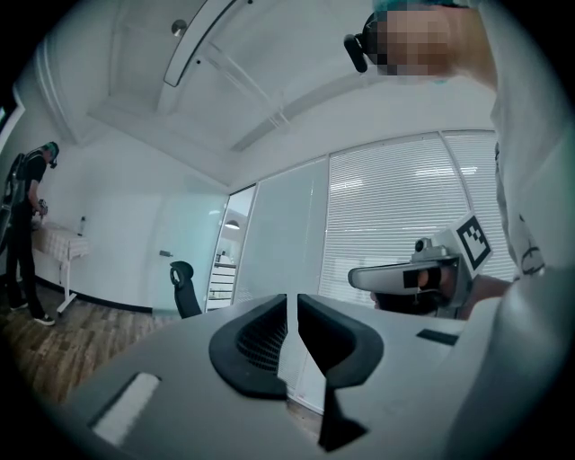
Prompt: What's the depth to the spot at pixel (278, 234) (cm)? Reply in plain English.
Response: The camera is 142 cm from the spot at pixel (278, 234).

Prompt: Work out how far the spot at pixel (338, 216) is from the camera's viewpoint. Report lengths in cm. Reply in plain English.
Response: It's 108 cm away.

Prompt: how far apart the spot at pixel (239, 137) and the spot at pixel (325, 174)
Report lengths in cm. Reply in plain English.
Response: Around 225 cm.

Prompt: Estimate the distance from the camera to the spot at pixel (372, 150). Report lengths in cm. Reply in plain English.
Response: 103 cm or so.

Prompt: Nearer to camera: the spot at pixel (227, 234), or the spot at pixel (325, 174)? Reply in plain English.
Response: The spot at pixel (325, 174) is closest.

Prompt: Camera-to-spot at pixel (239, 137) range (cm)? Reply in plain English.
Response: 241 cm.

